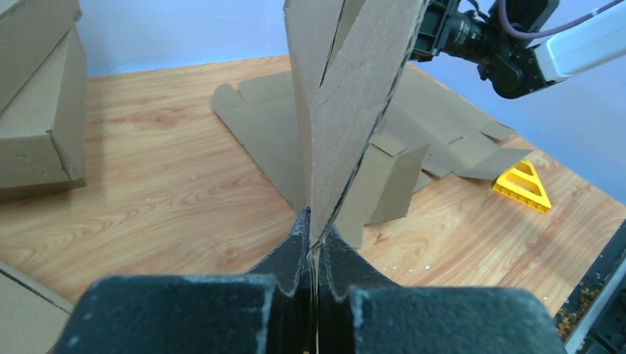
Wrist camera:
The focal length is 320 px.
- the surface at column 492, row 155 depth from viewpoint (cm): 64
- which nearer the surface at column 106, row 133 vs the surface at column 29, row 326: surface at column 29, row 326
- viewer distance to the surface at column 490, row 119 (cm): 73
- closer: the surface at column 60, row 81 or the surface at column 549, row 68: surface at column 60, row 81
- the surface at column 506, row 175 camera depth (cm): 58
